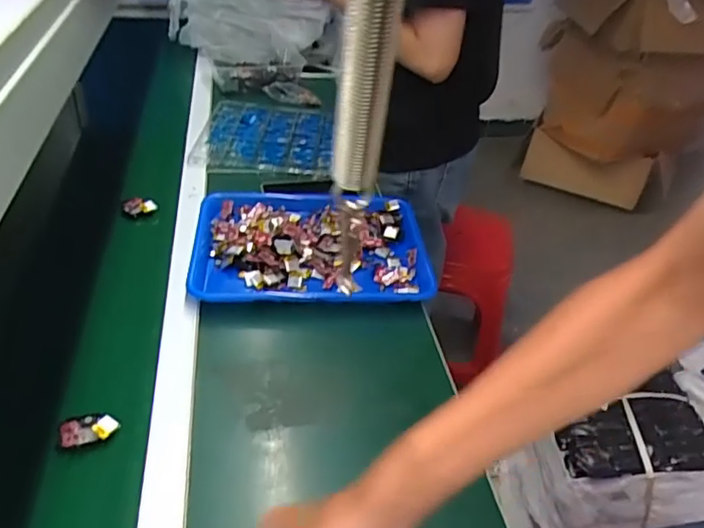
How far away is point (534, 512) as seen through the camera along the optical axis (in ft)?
3.36

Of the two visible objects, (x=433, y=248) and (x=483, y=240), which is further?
(x=483, y=240)

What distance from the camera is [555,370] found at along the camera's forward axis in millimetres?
377

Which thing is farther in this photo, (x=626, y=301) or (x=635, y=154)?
(x=635, y=154)

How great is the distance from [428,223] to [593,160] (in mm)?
1517

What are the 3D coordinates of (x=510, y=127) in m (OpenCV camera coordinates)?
(0.731, -0.629, 2.648)

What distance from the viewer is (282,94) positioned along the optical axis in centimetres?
124.6

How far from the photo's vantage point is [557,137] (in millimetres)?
2308

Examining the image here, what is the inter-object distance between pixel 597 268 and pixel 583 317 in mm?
2130

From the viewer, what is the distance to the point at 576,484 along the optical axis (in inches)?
36.34

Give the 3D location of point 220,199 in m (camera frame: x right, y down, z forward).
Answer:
(-0.203, -0.100, 0.888)

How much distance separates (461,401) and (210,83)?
1067 millimetres

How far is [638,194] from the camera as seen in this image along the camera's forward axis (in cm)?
241.4

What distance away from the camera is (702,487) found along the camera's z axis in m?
0.90

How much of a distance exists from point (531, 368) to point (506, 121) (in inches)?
96.11

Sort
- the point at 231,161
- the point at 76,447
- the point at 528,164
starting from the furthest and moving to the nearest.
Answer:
the point at 528,164, the point at 231,161, the point at 76,447

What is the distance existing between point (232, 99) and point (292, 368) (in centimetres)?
73.5

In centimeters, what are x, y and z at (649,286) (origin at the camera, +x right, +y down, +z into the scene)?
(19.0, 1.4, 36.6)

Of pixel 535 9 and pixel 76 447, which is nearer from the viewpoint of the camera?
pixel 76 447

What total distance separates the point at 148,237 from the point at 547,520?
0.82 meters

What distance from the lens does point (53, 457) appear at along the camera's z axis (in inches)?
22.34

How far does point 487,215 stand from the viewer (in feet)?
4.94

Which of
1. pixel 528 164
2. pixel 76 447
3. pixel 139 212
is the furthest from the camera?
pixel 528 164
